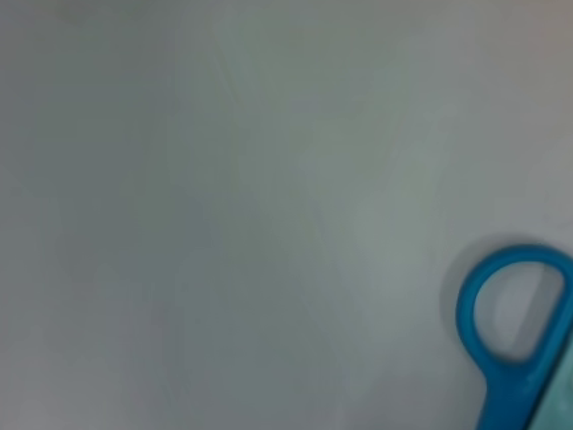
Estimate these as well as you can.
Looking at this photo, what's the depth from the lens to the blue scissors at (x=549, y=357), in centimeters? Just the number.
19.8
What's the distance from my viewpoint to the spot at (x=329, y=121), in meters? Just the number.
0.210
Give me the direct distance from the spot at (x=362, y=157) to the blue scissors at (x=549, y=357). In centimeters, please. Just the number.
6.7
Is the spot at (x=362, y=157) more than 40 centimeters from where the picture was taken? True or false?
False
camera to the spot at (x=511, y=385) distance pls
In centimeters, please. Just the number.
20.0
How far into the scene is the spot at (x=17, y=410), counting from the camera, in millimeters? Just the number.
229
